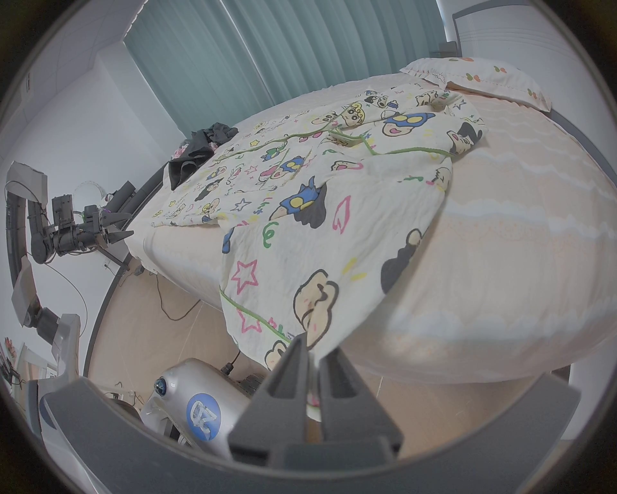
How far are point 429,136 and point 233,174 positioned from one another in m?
0.28

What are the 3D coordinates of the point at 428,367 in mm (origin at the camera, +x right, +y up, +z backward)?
(86, -85, -86)

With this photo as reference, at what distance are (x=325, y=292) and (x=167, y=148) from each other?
121.31 inches

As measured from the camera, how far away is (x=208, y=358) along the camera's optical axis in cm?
52.9

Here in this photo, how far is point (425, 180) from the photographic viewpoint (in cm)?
9.3

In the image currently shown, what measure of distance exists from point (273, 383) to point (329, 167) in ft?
0.50

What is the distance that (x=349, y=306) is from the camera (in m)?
0.07

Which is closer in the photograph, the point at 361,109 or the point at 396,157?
the point at 396,157

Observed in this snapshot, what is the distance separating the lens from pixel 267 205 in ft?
0.51

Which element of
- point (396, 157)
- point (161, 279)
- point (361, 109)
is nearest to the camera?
point (396, 157)

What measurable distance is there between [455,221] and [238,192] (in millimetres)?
233

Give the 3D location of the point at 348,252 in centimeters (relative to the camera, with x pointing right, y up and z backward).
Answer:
(2.1, -0.3, -8.4)

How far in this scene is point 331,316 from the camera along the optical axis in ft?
0.24

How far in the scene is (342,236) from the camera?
0.09 meters

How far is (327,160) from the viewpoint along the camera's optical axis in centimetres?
14.3

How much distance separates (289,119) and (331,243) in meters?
0.46

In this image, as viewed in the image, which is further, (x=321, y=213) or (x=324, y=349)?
(x=321, y=213)

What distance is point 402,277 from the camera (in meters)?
0.09

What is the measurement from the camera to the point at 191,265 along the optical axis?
0.593 ft

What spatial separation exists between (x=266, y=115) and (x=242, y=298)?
1.07 meters

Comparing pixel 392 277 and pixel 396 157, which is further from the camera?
pixel 396 157

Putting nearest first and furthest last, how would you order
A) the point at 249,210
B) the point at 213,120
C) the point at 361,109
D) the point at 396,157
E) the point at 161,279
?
1. the point at 396,157
2. the point at 249,210
3. the point at 361,109
4. the point at 161,279
5. the point at 213,120

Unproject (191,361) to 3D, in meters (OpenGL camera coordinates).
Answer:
(-0.280, -0.273, -0.302)
